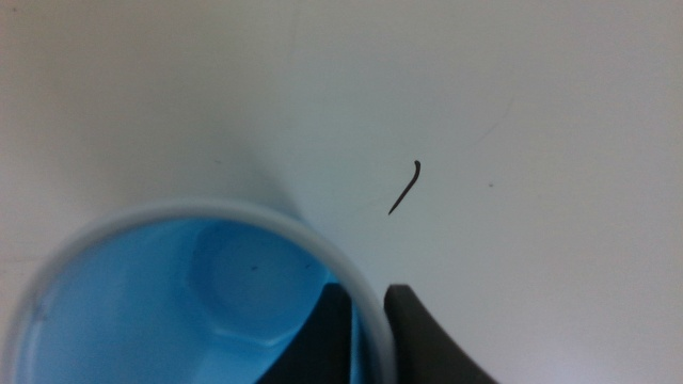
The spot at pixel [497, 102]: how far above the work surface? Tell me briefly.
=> Relative to the work surface, the height of the spot at pixel [497, 102] is 0.0 in.
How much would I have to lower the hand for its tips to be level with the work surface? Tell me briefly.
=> The fingertips are 2.2 in off the work surface.
